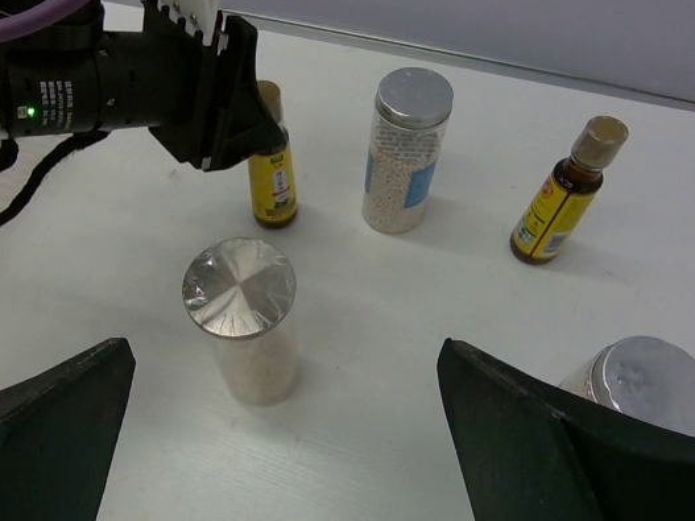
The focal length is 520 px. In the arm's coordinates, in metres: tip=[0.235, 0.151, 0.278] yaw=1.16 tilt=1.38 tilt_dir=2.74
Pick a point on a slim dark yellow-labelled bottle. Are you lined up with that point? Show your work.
Slim dark yellow-labelled bottle: at (563, 199)
Where the gripper would land if it went straight down: (306, 489)
Gap right in the picture ~ 0.206 m
Gap up in the picture ~ 0.196 m
Picture right, in the arm's axes = (cos(yaw), sin(yaw)) = (cos(1.16), sin(1.16)) = (0.399, 0.917)
Picture up, in the arm's axes = (-sin(yaw), cos(yaw)) = (-0.917, 0.399)
Move = gap right * picture right + gap up * picture up = 0.206 * (0.399, 0.917) + 0.196 * (-0.917, 0.399) = (-0.098, 0.267) m
New position = tip + move = (0.235, 0.151) + (-0.098, 0.267) = (0.137, 0.418) m
Length of the move = sqrt((-0.098)**2 + 0.267**2) = 0.284 m
Lined up (within 0.02 m)? 0.284 >= 0.02, so no
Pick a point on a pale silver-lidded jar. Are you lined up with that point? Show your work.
Pale silver-lidded jar: at (240, 285)
Where the gripper would land if it went straight down: (306, 489)
Gap right in the picture ~ -0.033 m
Gap up in the picture ~ 0.093 m
Picture right, in the arm's axes = (cos(yaw), sin(yaw)) = (cos(1.16), sin(1.16)) = (0.399, 0.917)
Picture up, in the arm's axes = (-sin(yaw), cos(yaw)) = (-0.917, 0.399)
Move = gap right * picture right + gap up * picture up = -0.033 * (0.399, 0.917) + 0.093 * (-0.917, 0.399) = (-0.098, 0.007) m
New position = tip + move = (0.235, 0.151) + (-0.098, 0.007) = (0.137, 0.158) m
Length of the move = sqrt((-0.098)**2 + 0.007**2) = 0.098 m
Lined up (within 0.02 m)? 0.098 >= 0.02, so no
